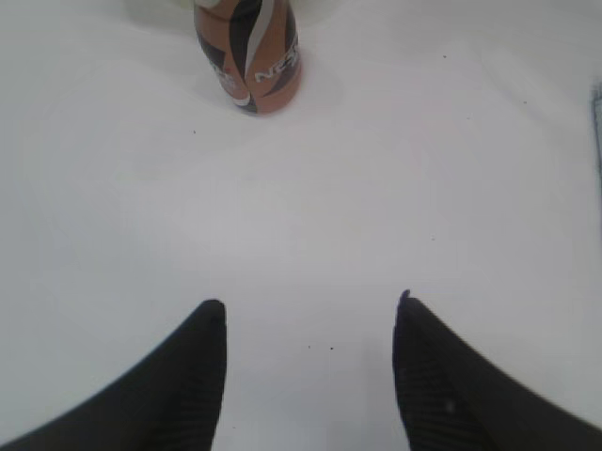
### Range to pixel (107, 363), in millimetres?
roughly 314 mm

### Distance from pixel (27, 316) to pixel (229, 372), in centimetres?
roughly 14.6 cm

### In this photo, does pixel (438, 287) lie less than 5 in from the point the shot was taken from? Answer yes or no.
no

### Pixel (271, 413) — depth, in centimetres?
roughly 30.2 cm

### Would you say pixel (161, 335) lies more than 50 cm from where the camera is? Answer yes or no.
no

